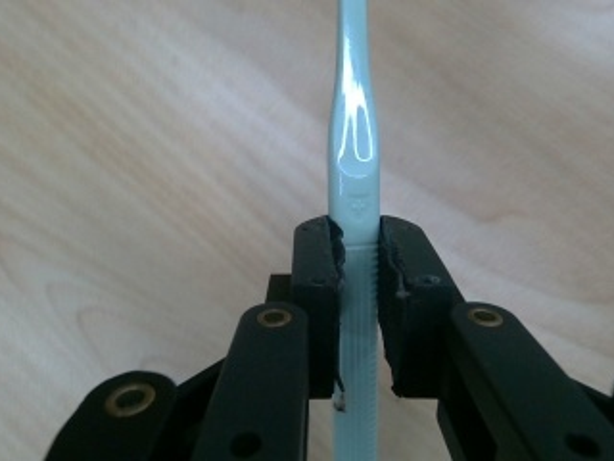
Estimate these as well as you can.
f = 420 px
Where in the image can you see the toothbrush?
column 354, row 181
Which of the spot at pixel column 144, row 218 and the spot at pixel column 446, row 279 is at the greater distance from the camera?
the spot at pixel column 144, row 218
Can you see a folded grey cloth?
nope
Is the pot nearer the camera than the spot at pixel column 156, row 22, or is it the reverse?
not in view
